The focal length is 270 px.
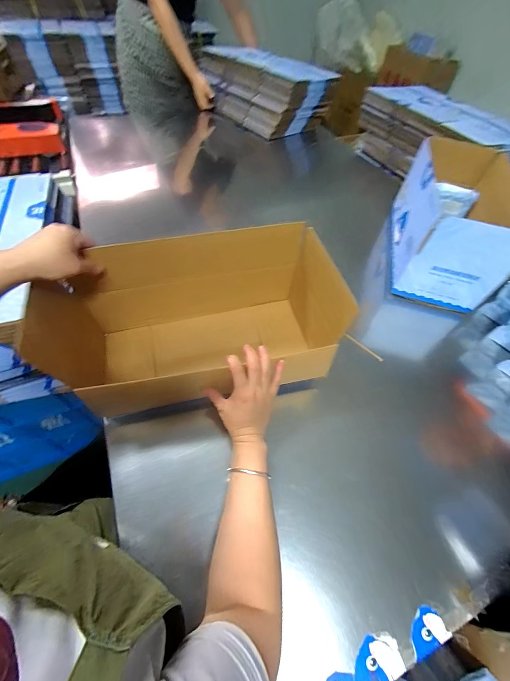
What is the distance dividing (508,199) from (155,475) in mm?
1209

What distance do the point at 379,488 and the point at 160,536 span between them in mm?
358

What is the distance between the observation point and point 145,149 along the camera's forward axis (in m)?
1.596

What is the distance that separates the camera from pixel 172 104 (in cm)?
167.0

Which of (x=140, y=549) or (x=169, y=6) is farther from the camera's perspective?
(x=169, y=6)

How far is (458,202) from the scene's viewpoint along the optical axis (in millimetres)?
844

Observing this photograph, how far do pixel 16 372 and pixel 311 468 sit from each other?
2.187 feet

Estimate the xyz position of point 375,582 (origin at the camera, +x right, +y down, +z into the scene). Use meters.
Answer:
(0.171, 0.343, 0.390)

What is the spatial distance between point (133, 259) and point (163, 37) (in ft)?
5.828

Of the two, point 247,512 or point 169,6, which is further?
point 169,6

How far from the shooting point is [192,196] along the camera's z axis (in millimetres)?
2177

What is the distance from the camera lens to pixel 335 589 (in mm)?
381

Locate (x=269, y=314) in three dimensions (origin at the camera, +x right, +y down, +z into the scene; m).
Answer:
(0.032, -0.058, 0.620)

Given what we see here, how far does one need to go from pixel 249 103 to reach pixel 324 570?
1785mm

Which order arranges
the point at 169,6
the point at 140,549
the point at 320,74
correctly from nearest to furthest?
the point at 140,549
the point at 320,74
the point at 169,6

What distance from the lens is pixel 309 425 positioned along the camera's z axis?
50.6 centimetres

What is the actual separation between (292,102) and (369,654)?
172.7cm

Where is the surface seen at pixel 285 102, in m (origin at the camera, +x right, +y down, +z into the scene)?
(0.139, -1.079, 1.249)

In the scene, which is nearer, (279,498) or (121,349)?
(279,498)

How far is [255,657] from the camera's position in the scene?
237 millimetres

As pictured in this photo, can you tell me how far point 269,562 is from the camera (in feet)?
1.079

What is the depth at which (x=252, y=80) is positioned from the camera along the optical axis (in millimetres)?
1302

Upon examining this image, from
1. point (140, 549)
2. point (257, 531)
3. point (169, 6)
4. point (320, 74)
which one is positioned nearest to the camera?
point (257, 531)
